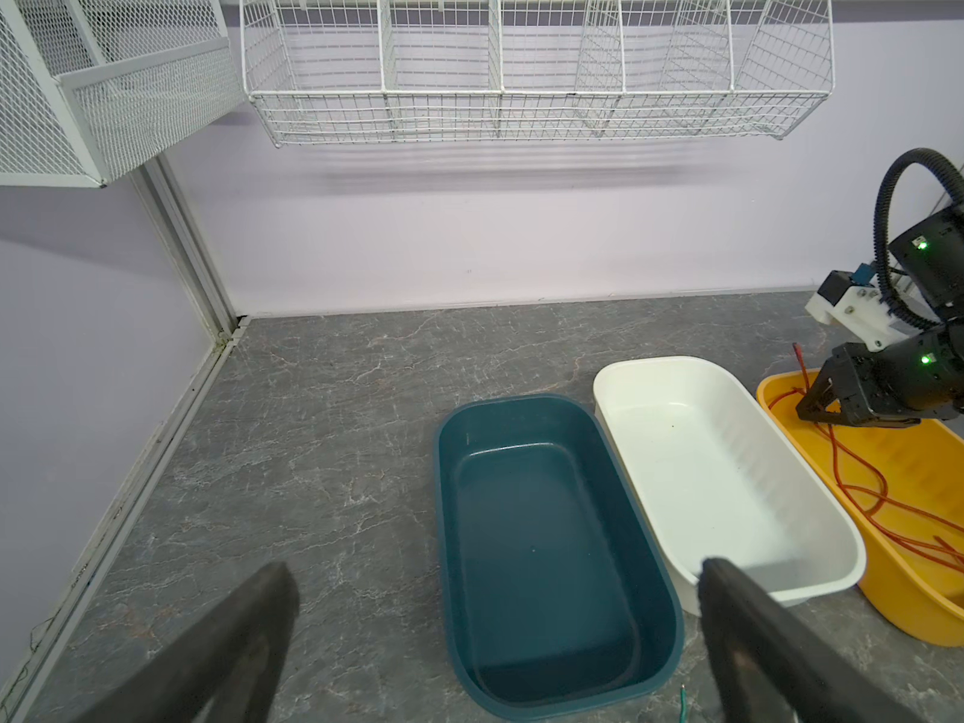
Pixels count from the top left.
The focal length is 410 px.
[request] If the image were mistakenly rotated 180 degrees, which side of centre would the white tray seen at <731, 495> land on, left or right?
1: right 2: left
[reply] 2
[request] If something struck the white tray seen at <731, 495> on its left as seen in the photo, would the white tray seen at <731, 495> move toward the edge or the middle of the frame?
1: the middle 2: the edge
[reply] 2
